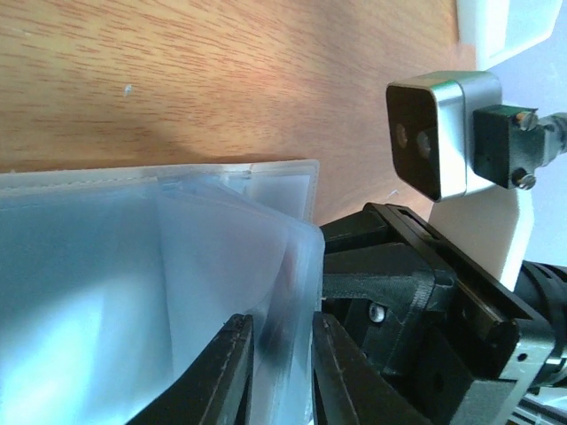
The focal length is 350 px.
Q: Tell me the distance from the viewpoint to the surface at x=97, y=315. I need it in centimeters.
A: The depth is 10.1 centimeters.
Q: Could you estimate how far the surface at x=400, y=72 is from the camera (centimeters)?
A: It's roughly 25.8 centimeters from the lens.
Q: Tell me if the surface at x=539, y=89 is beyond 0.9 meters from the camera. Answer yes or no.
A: no
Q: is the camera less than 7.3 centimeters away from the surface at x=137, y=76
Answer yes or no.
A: no
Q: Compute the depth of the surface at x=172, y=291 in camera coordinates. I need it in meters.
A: That's 0.116 meters.
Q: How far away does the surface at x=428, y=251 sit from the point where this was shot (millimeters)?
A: That's 129 millimeters.
